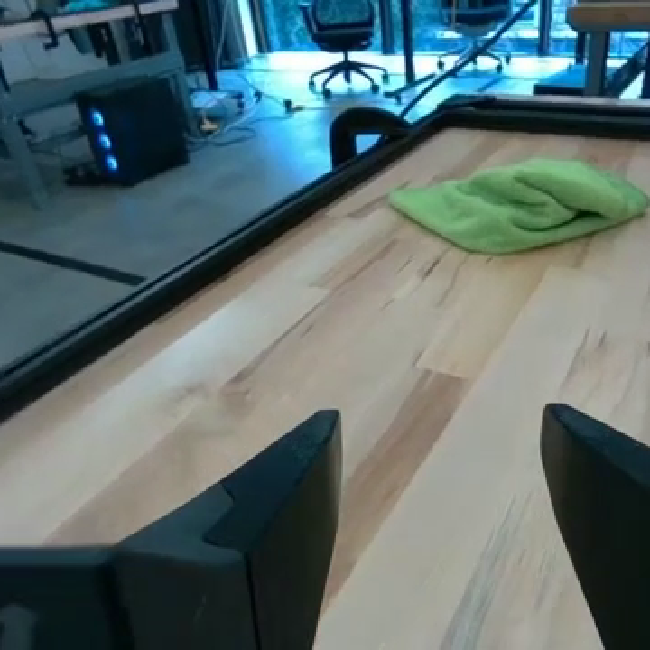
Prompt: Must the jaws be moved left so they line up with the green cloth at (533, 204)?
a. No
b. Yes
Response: a

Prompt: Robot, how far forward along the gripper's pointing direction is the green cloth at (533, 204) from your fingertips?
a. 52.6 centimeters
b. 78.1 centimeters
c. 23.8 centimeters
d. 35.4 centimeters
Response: d

